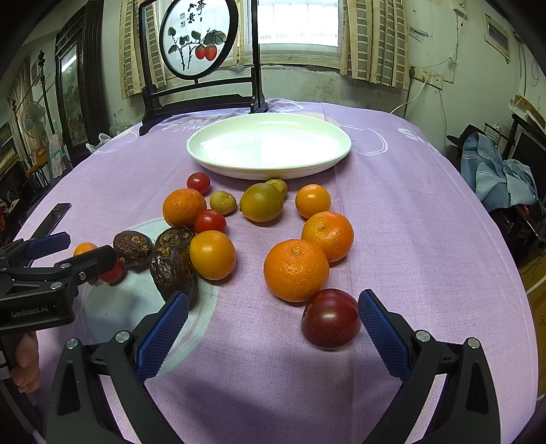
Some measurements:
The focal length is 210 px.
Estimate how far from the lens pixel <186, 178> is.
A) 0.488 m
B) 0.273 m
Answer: B
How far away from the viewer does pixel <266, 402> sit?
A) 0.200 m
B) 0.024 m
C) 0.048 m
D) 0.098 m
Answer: D
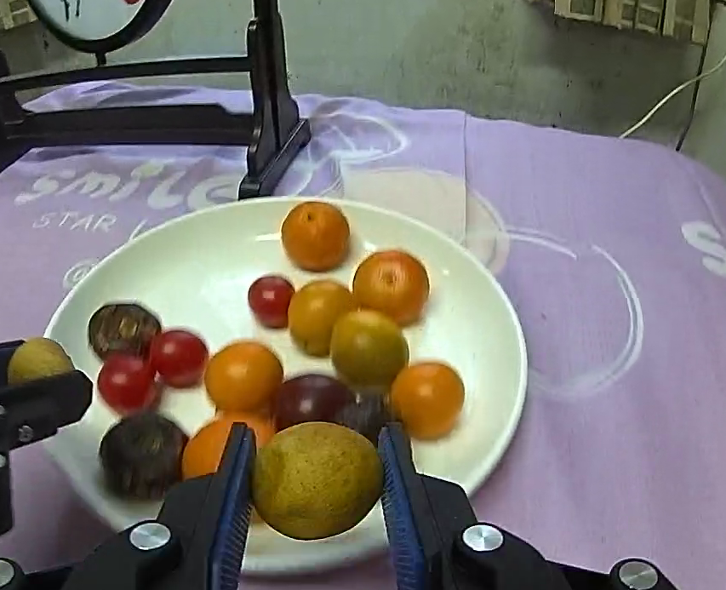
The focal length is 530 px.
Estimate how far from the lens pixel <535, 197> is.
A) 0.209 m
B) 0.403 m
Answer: B
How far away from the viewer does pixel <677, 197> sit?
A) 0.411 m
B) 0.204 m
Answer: A
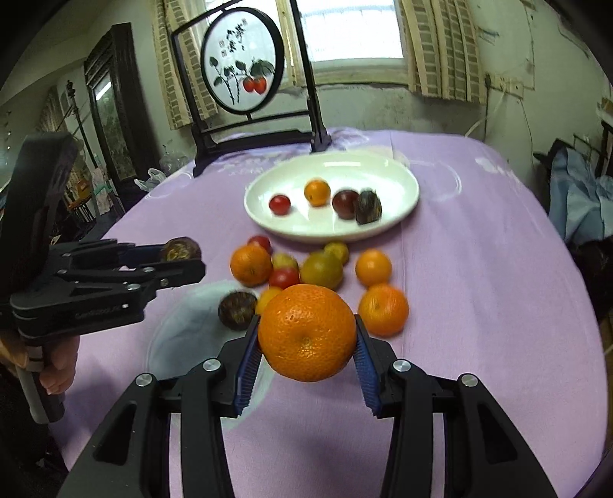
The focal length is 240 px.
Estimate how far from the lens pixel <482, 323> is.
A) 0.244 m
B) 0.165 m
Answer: B
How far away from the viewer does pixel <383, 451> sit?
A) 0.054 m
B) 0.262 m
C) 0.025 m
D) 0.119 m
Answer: D
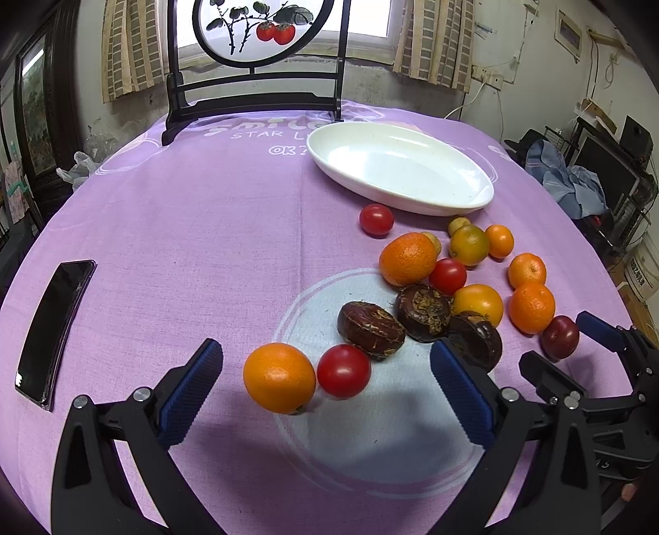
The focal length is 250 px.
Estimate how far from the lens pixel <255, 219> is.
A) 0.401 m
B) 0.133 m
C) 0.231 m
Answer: C
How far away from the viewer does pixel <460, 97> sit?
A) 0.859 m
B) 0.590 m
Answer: A
